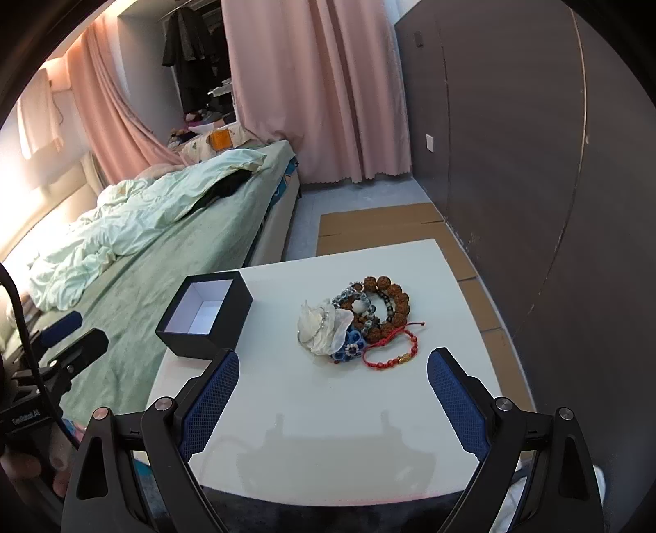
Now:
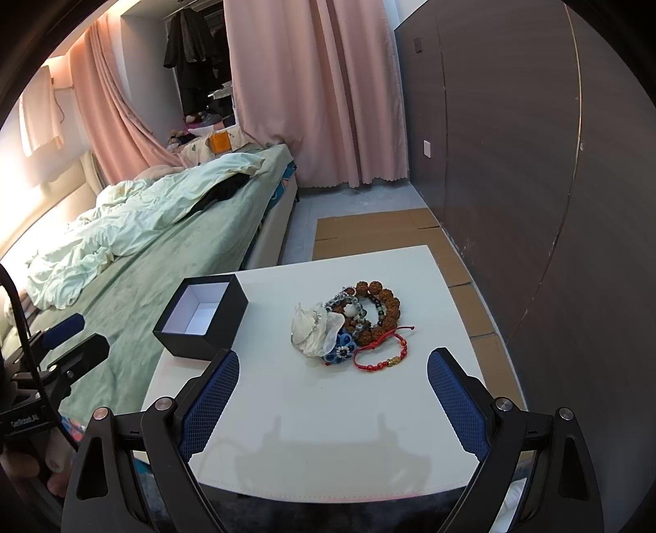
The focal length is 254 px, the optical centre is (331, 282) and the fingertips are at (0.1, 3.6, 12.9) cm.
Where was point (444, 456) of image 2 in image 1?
[448, 454]
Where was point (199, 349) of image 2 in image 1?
[202, 349]
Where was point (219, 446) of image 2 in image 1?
[221, 444]
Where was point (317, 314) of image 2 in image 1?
[325, 311]
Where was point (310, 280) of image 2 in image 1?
[316, 276]
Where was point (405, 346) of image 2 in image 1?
[415, 343]
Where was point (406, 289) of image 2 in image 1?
[416, 284]
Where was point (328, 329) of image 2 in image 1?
[336, 327]
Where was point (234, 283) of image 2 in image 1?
[238, 281]
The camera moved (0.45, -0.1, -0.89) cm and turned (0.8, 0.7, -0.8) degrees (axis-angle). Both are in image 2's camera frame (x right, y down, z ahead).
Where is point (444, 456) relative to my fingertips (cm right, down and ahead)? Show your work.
In image 1: (448, 454)
Lens distortion: too large to triangulate
Depth by eye ≈ 17.4 cm
Right of the camera ≈ 10.3 cm
Down from the camera ≈ 15.9 cm
From the fingertips = (right, down, depth) − fingertips = (10.3, 15.9, 17.4) − (0.1, 3.6, 12.9) = (10.2, 12.3, 4.5) cm
Between the fingers? no
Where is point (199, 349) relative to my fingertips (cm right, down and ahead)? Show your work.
In image 1: (202, 349)
Lens distortion: too large to triangulate
Depth by eye ≈ 28.4 cm
Right of the camera ≈ -17.0 cm
Down from the camera ≈ 8.6 cm
From the fingertips = (right, down, depth) − fingertips = (-17.0, 8.6, 28.4) − (0.1, 3.6, 12.9) = (-17.1, 5.0, 15.5) cm
Between the fingers? no
